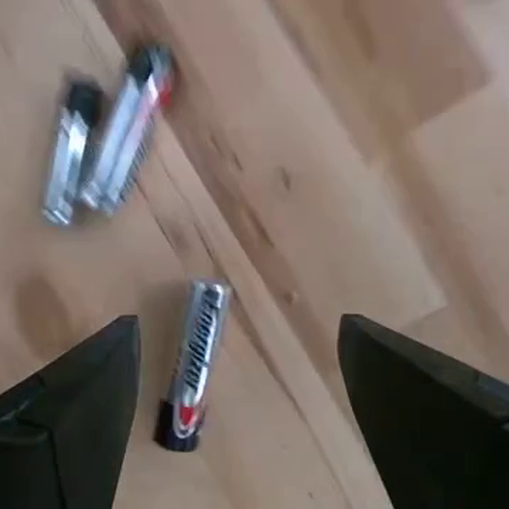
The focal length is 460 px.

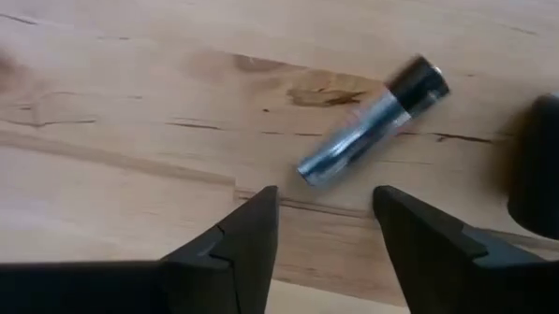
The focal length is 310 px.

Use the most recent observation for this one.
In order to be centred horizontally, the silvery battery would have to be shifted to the left.
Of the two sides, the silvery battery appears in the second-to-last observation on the left.
